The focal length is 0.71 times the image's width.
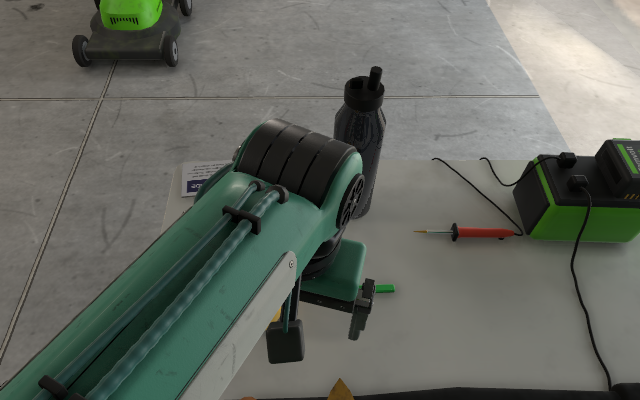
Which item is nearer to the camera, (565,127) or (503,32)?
(565,127)

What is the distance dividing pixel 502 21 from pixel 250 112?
198.7cm

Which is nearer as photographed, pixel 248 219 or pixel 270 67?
pixel 248 219

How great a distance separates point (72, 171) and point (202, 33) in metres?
1.318

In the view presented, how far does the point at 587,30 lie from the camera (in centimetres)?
321.2

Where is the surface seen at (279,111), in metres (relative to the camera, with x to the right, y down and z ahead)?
(-0.225, -0.492, 2.546)

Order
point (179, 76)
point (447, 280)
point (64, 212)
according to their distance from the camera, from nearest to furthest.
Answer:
1. point (447, 280)
2. point (64, 212)
3. point (179, 76)

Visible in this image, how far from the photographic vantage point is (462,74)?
2828mm

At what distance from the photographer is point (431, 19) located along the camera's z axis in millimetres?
3230

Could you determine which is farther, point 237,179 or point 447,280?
point 447,280

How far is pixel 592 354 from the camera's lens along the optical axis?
0.738 meters

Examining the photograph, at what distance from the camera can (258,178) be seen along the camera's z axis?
290 mm

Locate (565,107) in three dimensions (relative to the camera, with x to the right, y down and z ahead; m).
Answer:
(1.427, -0.538, 2.660)

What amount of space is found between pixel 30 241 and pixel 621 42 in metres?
3.718

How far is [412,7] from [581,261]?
290.8 cm

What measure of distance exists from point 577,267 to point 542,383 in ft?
0.808

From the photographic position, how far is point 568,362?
2.390ft

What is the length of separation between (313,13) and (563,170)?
274.8cm

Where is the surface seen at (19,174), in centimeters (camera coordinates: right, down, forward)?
(-143.6, -12.2, 218.7)

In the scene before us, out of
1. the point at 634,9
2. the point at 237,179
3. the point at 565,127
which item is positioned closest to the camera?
the point at 237,179

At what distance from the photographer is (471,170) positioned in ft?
3.240

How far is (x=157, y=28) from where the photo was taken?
108.01 inches

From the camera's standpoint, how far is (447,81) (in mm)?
2777
